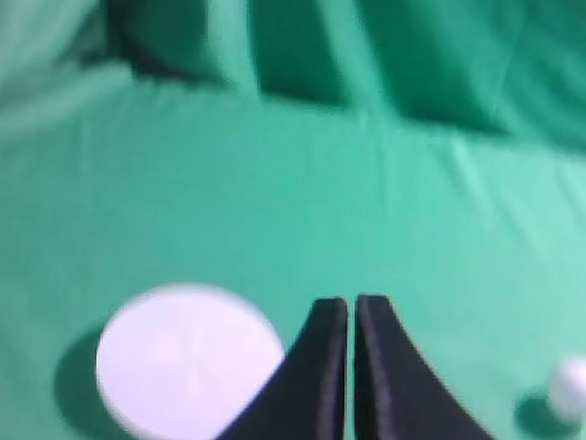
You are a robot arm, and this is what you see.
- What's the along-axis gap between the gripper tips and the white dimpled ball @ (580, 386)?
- 241 mm
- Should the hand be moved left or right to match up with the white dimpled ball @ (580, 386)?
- Right
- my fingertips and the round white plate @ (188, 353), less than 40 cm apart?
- Yes
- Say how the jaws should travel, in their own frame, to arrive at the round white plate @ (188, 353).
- 104 mm to the left, then 178 mm down, then 238 mm forward
